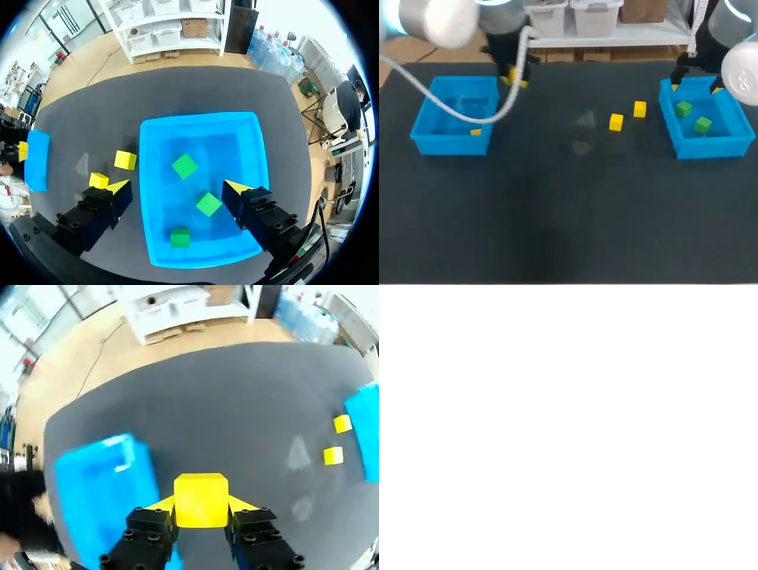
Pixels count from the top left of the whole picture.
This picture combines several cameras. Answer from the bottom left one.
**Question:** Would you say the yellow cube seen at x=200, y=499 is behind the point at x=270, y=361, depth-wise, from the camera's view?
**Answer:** Nope.

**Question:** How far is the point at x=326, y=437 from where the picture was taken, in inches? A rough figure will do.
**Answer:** About 8 in.

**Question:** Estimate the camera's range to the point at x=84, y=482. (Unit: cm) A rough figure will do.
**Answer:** It's 24 cm away.

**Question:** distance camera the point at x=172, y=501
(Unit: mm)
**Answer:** It's 100 mm away.

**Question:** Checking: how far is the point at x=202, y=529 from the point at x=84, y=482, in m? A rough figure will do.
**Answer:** The distance is about 0.24 m.

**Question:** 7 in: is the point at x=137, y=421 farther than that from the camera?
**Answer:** Yep.

